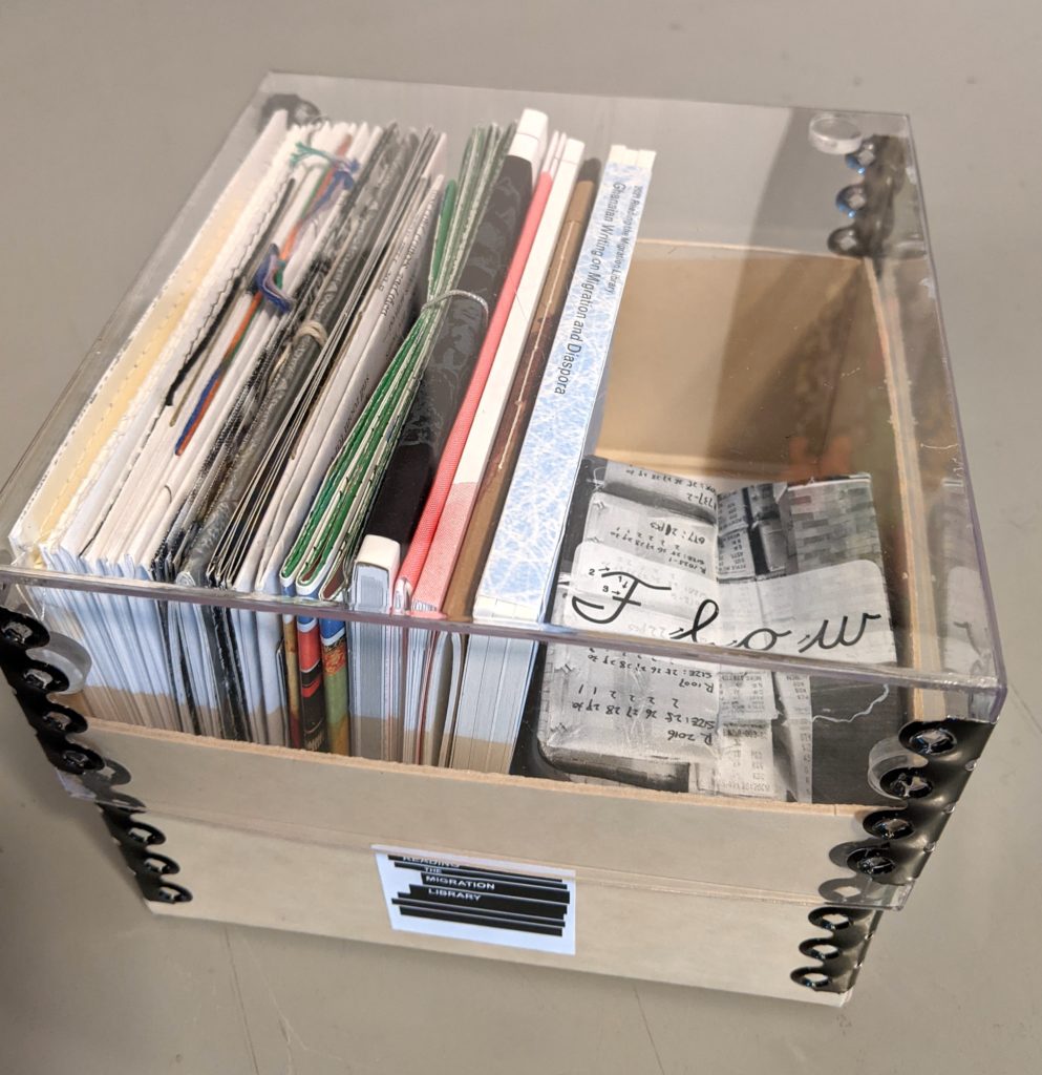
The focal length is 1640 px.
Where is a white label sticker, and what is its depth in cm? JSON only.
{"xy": [481, 900], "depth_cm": 64.2}
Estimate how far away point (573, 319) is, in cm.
64.5
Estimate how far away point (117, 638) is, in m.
0.582
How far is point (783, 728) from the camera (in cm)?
60.7
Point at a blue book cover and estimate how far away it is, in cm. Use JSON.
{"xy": [564, 401], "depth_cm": 61.3}
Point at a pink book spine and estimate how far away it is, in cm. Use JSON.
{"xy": [473, 392], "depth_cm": 61.5}
